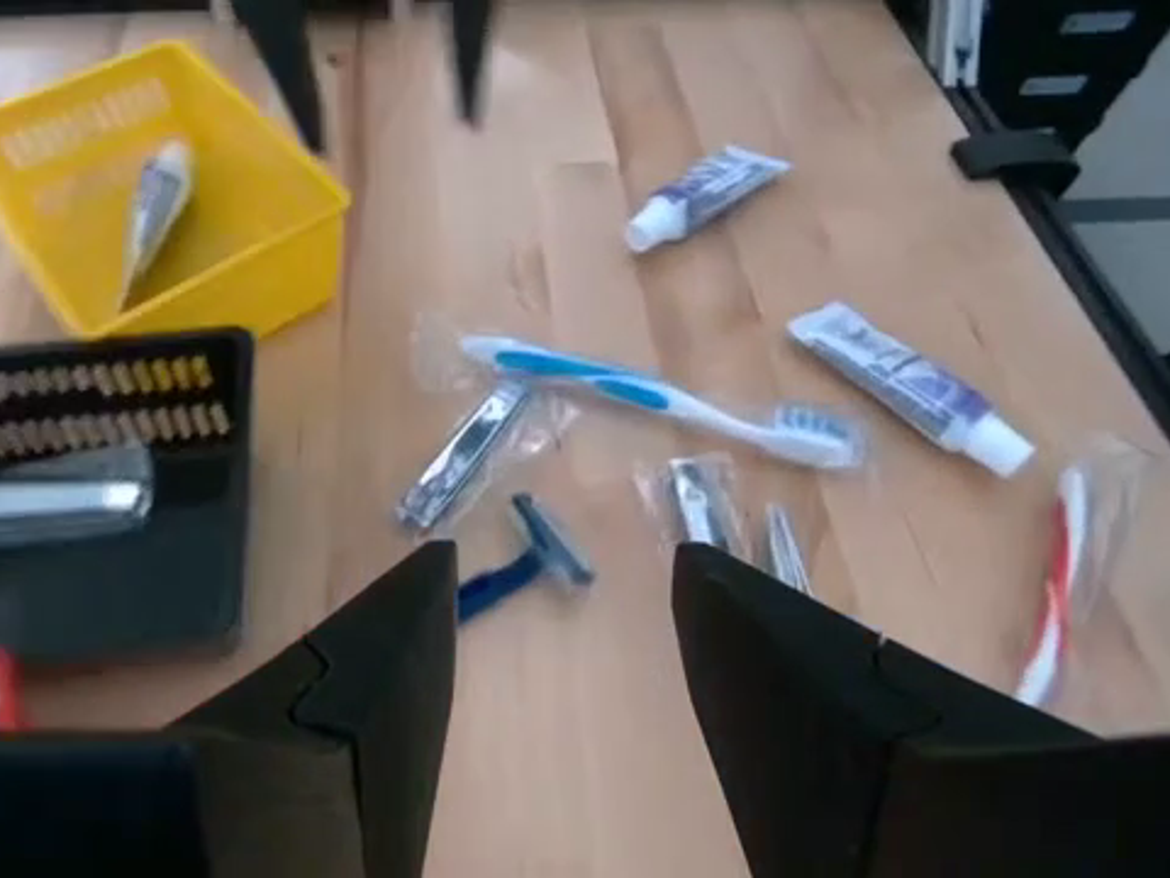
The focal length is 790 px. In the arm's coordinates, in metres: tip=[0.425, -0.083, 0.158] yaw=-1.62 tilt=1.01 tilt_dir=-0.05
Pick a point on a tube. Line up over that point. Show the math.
Tube: at (157, 196)
Where the gripper would land: (531, 836)
Error right in the image ≈ -0.161 m
Error up in the image ≈ 0.247 m
Image right, in the arm's axes = (cos(yaw), sin(yaw)) = (cos(-1.62), sin(-1.62)) = (-0.049, -0.999)
Image up, in the arm's axes = (-sin(yaw), cos(yaw)) = (0.999, -0.049)
Move = error right × image right + error up × image up = -0.161 × (-0.049, -0.999) + 0.247 × (0.999, -0.049) = (0.255, 0.149) m
Goal = tip + move = (0.425, -0.083) + (0.255, 0.149) = (0.680, 0.066) m
Distance to move = √(0.255² + 0.149²) = 0.295 m
Lined up to begin with (within 0.02 m)? 0.295 ≥ 0.02, so no
